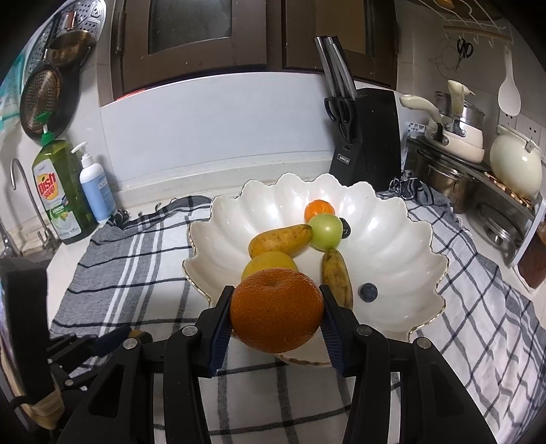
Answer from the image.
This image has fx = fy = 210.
depth of the surface at (360,128)
Use a full sentence. -> The camera depth at the surface at (360,128) is 32.7 centimetres.
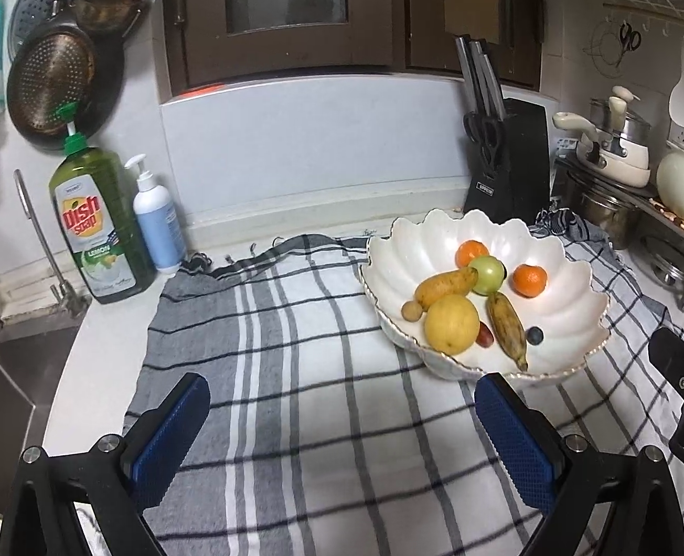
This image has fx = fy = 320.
depth of the surface at (136,405)
Use a full sentence. -> The camera depth at the surface at (136,405) is 25.9 centimetres.
